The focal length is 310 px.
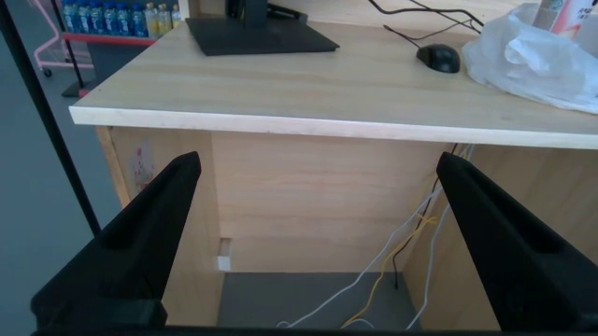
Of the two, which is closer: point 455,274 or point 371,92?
point 371,92

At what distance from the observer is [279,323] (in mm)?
1090

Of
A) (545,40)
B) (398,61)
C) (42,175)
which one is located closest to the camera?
(545,40)

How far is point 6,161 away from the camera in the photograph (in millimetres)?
1519

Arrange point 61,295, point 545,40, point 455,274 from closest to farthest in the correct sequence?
point 61,295 < point 545,40 < point 455,274

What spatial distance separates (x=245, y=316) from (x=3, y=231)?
1.102 metres

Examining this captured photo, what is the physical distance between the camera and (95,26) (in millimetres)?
1554

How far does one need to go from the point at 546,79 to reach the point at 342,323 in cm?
100.4

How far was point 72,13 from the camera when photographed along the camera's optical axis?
149.4cm

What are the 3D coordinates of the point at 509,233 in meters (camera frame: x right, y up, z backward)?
(0.060, -0.016, -0.087)

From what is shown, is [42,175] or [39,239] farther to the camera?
[42,175]

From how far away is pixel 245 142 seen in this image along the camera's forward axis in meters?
0.850

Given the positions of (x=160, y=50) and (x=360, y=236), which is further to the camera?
(x=360, y=236)

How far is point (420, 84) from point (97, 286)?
0.438 metres

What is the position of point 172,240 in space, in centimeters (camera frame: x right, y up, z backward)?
(-4.3, -2.1, -10.1)

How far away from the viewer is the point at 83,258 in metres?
0.075

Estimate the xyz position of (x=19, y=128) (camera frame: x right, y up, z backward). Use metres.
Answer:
(-1.559, 0.270, -1.669)

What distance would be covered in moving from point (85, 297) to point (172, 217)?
3.8cm

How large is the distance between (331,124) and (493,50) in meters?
0.280

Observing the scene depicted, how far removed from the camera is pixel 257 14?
1.696 feet

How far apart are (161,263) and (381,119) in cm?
26.9

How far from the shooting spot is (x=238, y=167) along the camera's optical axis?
0.905 m

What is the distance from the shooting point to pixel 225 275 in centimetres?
122.2
